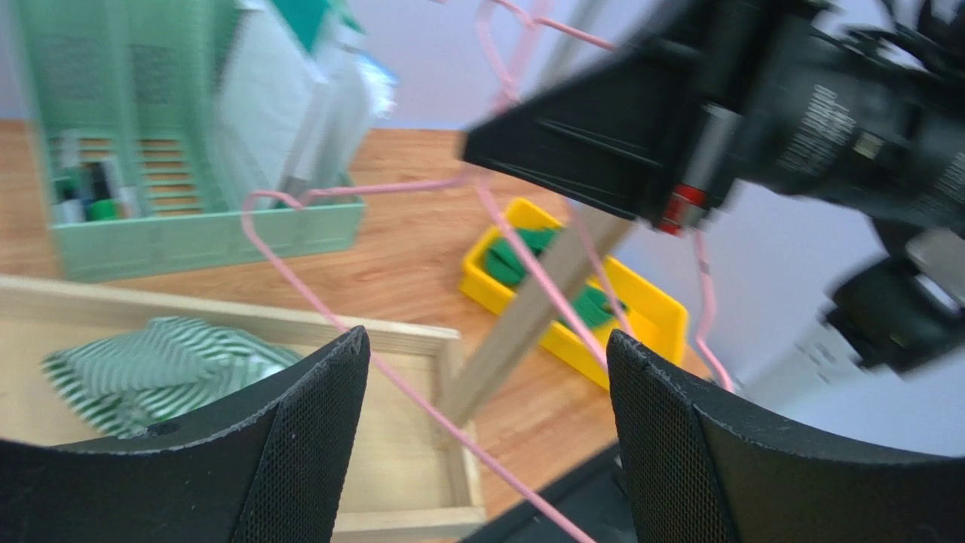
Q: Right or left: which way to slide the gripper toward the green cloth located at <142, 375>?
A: Left
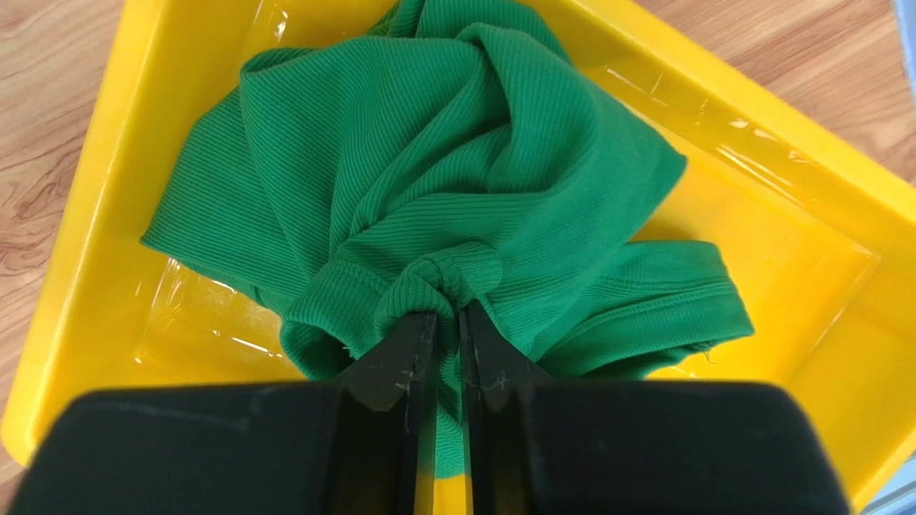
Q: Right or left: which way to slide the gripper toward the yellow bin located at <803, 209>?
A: Right
